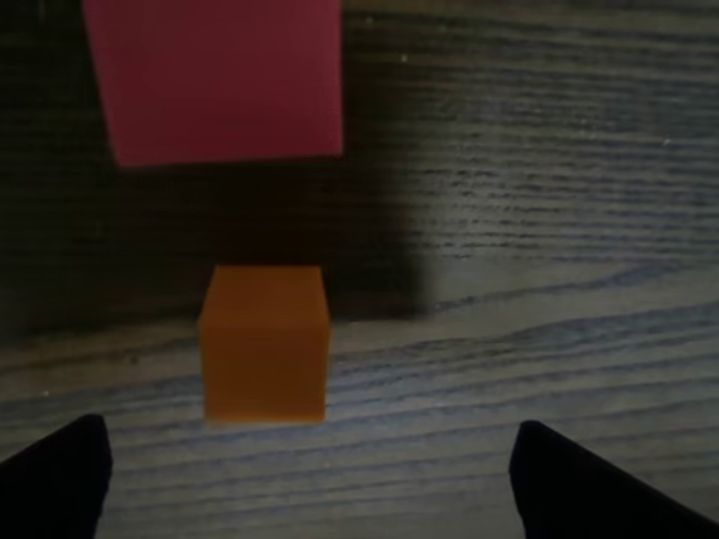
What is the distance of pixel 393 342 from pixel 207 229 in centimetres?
5.5

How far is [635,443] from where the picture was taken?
15.7cm

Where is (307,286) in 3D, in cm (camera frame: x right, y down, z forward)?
(-1.2, 0.4, 10.6)

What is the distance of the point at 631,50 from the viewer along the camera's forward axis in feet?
0.352

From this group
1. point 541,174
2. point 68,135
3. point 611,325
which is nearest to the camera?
point 68,135

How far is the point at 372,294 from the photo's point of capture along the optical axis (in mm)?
122

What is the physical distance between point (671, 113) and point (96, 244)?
0.433 ft

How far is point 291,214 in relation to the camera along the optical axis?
0.362 feet

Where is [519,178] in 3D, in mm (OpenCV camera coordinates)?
(36, -21, 115)

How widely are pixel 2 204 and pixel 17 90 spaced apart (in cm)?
2.5

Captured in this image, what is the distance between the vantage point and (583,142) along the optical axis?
0.114 m

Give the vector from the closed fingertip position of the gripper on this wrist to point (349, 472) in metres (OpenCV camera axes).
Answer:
(0.008, 0.025, 0.050)

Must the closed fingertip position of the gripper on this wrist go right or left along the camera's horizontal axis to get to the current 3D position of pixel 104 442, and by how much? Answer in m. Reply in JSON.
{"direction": "left", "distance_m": 0.041}

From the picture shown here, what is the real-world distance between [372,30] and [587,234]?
0.071 m

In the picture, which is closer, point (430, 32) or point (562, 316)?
point (430, 32)

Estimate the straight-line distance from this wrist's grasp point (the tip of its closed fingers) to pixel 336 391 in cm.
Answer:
3.7

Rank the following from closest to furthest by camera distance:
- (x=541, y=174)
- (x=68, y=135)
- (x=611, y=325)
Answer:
(x=68, y=135) → (x=541, y=174) → (x=611, y=325)

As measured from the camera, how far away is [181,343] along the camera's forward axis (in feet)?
0.392

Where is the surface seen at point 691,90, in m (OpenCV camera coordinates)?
(0.071, -0.039, 0.113)

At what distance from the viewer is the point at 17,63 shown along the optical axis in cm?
8.8

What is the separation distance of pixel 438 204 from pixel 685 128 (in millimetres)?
57

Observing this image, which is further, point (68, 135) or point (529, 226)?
point (529, 226)

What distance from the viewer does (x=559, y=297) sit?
130mm

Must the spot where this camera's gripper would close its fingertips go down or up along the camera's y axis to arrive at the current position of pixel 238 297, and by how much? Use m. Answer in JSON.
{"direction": "up", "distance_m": 0.030}

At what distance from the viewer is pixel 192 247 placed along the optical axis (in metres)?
0.110

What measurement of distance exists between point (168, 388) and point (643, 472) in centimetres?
14.8
